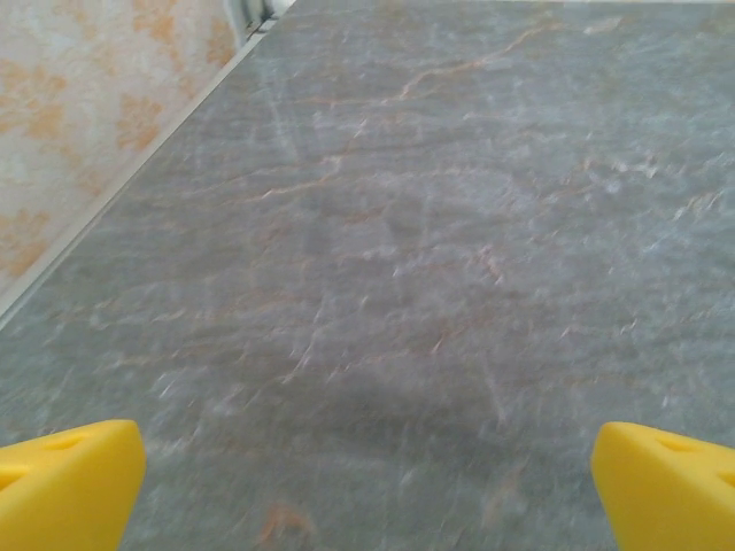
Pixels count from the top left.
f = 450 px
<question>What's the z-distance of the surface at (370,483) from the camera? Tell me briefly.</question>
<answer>Depth: 161 mm.</answer>
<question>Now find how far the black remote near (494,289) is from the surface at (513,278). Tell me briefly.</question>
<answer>I don't see any black remote in this image.</answer>
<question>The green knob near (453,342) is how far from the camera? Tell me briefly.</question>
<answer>I don't see a green knob.</answer>
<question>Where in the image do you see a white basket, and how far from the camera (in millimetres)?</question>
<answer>I'd need a view that shows the white basket, and this one doesn't.</answer>
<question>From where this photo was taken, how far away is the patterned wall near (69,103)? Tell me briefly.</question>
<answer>It's roughly 310 mm from the lens.</answer>
